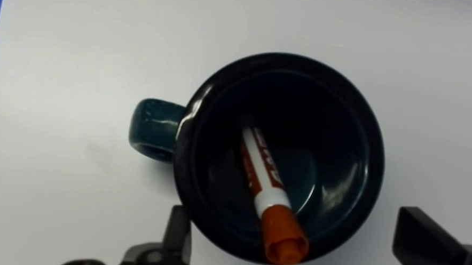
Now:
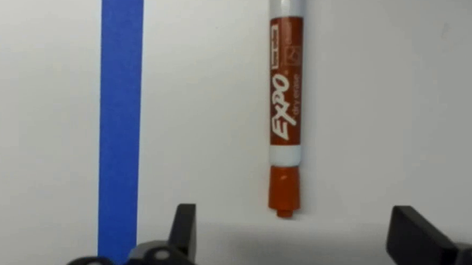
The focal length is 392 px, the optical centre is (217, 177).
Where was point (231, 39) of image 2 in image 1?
[20, 264]
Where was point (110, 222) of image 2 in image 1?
out of view
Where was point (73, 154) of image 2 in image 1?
out of view
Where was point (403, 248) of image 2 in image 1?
on the gripper
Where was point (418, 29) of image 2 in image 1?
out of view
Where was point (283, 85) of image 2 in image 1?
out of view
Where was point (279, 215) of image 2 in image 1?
out of view
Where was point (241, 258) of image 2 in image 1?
out of view
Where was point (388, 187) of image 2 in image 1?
out of view
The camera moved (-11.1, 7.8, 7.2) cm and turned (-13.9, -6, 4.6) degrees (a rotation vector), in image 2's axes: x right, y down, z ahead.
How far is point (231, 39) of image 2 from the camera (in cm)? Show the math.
Same point in image 1: (20, 264)
Lens distortion: small
Without the rotation = (20, 264) rotated by (13.9, 6, -4.6) degrees = (77, 179)
Parallax in x = 77 - 231 = -154 px
Pixels from centre = 77 - 217 = -140 px
Depth = (focal length * move right - pixels from centre * move ahead) / parallax = (392 * (-11.1) - (-140) * 7.2) / (-154) = (-4351.2 - (-1008)) / (-154) = -3343.2 / (-154) = 21.7 cm
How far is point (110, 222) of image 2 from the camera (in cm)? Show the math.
Same point in image 1: out of view, so can't triangulate
Depth by eye ≈ 23.8 cm
